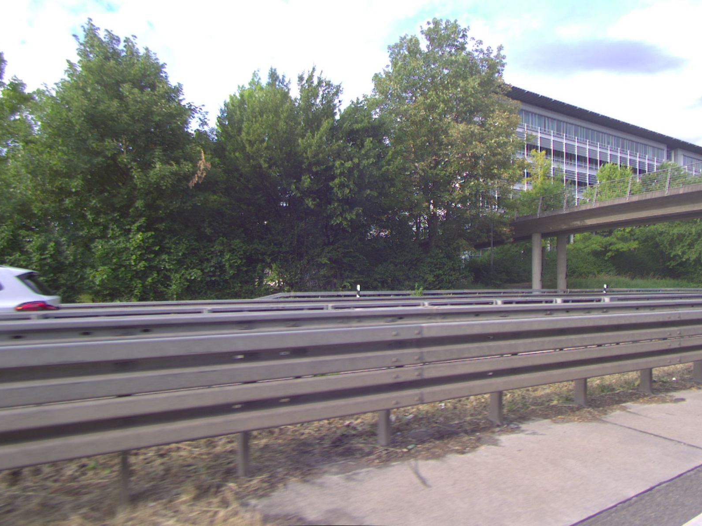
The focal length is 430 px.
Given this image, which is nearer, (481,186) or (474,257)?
(481,186)

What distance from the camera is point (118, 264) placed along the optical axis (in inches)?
675

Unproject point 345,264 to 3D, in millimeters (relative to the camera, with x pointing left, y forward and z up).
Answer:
(301, 22632, -80)

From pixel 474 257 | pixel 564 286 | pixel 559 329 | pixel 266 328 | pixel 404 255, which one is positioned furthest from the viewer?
pixel 474 257

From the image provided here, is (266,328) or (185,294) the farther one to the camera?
(185,294)

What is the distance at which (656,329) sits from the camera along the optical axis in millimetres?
5321

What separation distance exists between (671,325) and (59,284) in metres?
7.79

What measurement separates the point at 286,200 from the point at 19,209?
10.9m

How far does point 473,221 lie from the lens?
28.6 meters

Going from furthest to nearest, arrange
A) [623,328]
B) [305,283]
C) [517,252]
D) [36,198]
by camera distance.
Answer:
[517,252] → [305,283] → [36,198] → [623,328]

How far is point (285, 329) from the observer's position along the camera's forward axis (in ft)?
10.3

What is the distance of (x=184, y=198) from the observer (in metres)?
17.0

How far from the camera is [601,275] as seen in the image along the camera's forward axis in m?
36.3

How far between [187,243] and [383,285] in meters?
10.3

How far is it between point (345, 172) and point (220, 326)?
54.8 ft

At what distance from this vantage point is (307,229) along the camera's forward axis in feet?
68.7

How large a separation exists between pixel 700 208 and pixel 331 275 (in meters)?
20.1

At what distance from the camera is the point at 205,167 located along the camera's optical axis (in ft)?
55.9

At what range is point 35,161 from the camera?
51.3ft

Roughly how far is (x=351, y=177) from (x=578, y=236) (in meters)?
37.5

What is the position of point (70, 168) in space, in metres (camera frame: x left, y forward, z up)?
(10.65, 16.12, 3.43)

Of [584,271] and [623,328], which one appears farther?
[584,271]

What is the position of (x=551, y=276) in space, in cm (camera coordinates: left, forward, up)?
(-1607, 3521, -109)
